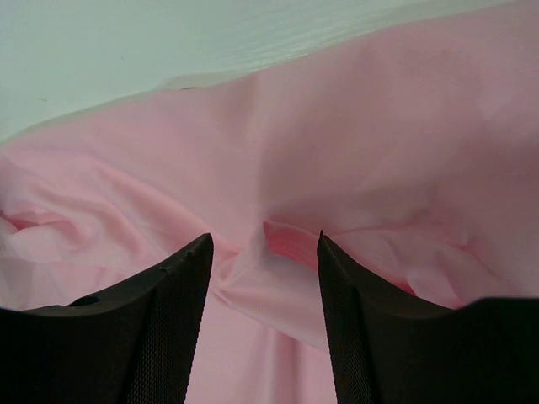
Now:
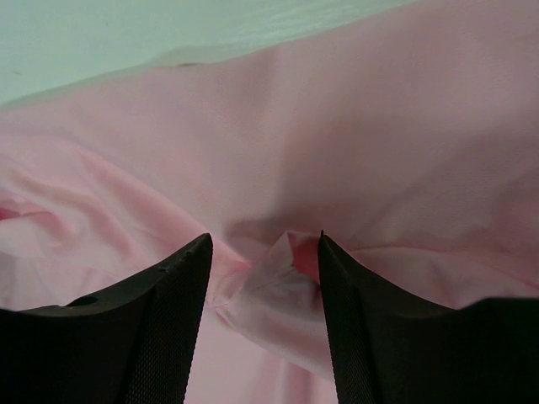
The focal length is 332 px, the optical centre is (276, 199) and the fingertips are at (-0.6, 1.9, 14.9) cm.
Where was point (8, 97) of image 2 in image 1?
[34, 120]
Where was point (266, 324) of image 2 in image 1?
[256, 298]
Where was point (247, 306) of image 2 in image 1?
[238, 285]
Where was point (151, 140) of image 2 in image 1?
[158, 151]
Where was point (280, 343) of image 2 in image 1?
[270, 315]
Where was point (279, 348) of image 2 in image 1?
[269, 320]
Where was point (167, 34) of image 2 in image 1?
[171, 65]
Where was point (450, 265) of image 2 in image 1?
[399, 239]
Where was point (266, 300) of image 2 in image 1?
[254, 279]
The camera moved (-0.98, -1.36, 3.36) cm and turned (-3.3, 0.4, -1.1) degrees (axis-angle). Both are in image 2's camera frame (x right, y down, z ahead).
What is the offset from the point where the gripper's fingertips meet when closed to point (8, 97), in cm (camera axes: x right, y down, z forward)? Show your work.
In image 1: (34, 120)
Lens distortion: small
Without the rotation = (34, 120) rotated by (3.3, -0.4, 1.1) degrees = (28, 94)
Shift in x = 28 - 8 = 20 px
Pixels from centre = 28 - 276 = -248 px
Depth = (focal length * move right - pixels from centre * move ahead) / shift = (332 * (-0.98) - (-248) * 3.36) / 20 = (-325.36 - (-833.28)) / 20 = 507.92 / 20 = 25.4 cm
Right of the camera ~ -20.9 cm
Down from the camera ~ -8.0 cm
From the fingertips = (right, down, depth) - fingertips = (-20.9, -8.0, 25.4) - (-0.6, 1.9, 14.9) = (-20.3, -9.9, 10.5) cm
Would closing now pinch that exact spot? no
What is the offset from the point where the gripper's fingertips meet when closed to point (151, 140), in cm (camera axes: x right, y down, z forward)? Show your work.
In image 1: (158, 151)
Lens distortion: small
Without the rotation = (158, 151) rotated by (3.3, -0.4, 1.1) degrees = (155, 129)
Shift in y = 129 - 140 = -11 px
Pixels from centre = 129 - 199 = -70 px
Depth = (focal length * move down - pixels from centre * move ahead) / shift = (332 * (-1.36) - (-70) * 3.36) / (-11) = (-451.52 - (-235.2)) / (-11) = -216.32 / (-11) = 19.7 cm
Right of the camera = (x - centre x) * depth / focal length = (151 - 276) * 19.7 / 332 = -7.4 cm
Down from the camera = (y - centre y) * depth / focal length = (140 - 199) * 19.7 / 332 = -3.5 cm
From the fingertips = (right, down, depth) - fingertips = (-7.4, -3.5, 19.7) - (-0.6, 1.9, 14.9) = (-6.8, -5.4, 4.8) cm
Would closing now pinch that exact spot? no
